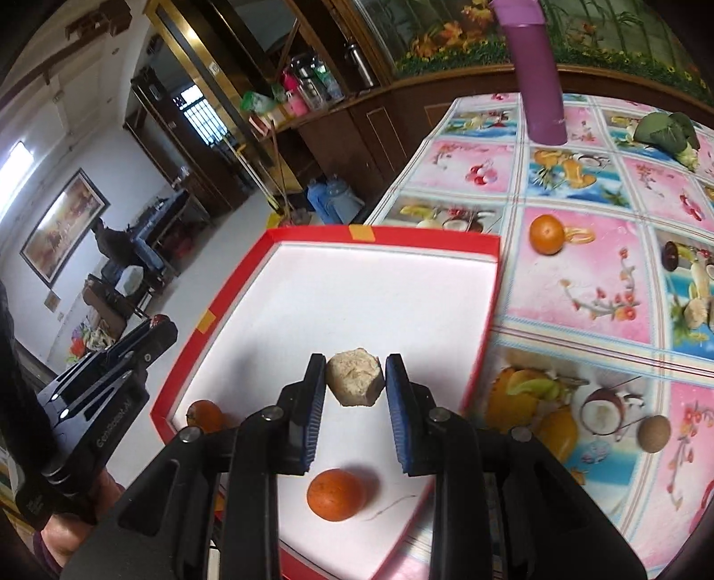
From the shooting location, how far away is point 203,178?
298.4 centimetres

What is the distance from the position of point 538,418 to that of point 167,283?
3.822 m

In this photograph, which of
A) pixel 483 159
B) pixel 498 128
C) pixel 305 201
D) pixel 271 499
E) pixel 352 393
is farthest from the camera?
pixel 305 201

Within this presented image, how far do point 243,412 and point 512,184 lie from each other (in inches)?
13.55

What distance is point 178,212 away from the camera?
2868 millimetres

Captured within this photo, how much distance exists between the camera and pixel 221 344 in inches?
10.41

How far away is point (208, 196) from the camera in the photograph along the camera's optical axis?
3.262 metres

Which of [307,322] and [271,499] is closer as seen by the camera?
[271,499]

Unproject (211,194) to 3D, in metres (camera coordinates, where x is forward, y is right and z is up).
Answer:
(3.211, -1.932, 1.363)

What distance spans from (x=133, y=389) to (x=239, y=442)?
0.087 meters

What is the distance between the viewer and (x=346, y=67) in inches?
42.79

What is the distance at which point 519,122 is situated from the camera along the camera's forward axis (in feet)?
1.051

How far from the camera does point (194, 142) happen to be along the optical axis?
264.4 cm

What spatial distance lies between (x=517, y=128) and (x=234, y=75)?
1.932 metres

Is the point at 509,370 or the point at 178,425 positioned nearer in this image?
the point at 509,370

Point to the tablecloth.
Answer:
[580,188]

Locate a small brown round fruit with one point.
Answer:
[654, 434]

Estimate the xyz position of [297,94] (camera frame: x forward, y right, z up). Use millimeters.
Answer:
(1309, -335, 1199)

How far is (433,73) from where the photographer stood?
2.944ft
